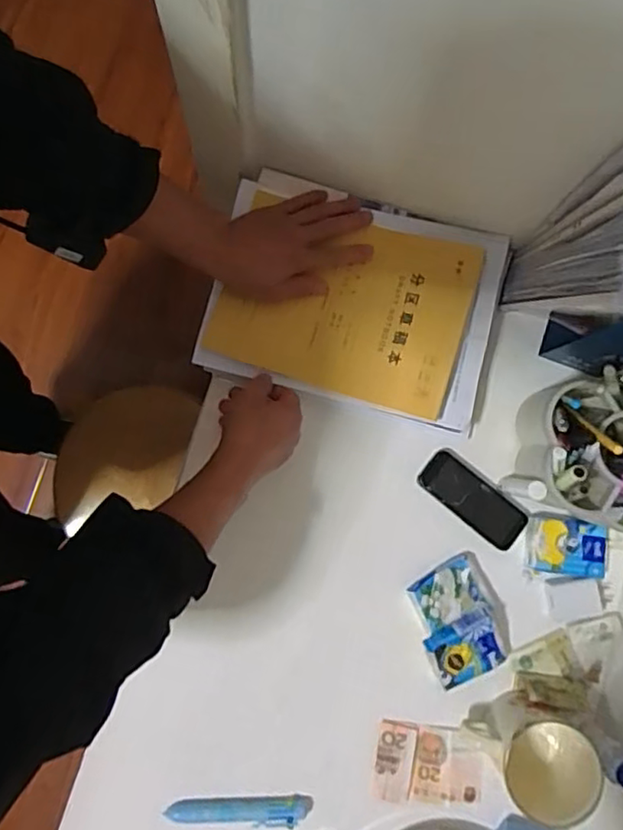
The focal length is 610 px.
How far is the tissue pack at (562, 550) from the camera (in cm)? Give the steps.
Edge pixels: (525, 546), (607, 546)
Physical size across the view ~ 8.5 cm
Size in pixels = 607 - 525 = 82 px
Depth = focal length * physical size / size in pixels = 610 * 8.5 / 82 = 63.2 cm
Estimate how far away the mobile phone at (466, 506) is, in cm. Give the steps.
Edge pixels: (427, 462), (519, 536)
Physical size across the view ~ 12.6 cm
Size in pixels = sqrt((519 - 427)**2 + (536 - 462)**2) = 118 px
Depth = focal length * physical size / size in pixels = 610 * 12.6 / 118 = 65.1 cm
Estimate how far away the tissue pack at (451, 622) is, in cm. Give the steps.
Edge pixels: (435, 567), (487, 674)
Physical size across the view ~ 12.0 cm
Size in pixels = sqrt((487 - 435)**2 + (674 - 567)**2) = 119 px
Depth = focal length * physical size / size in pixels = 610 * 12.0 / 119 = 61.5 cm
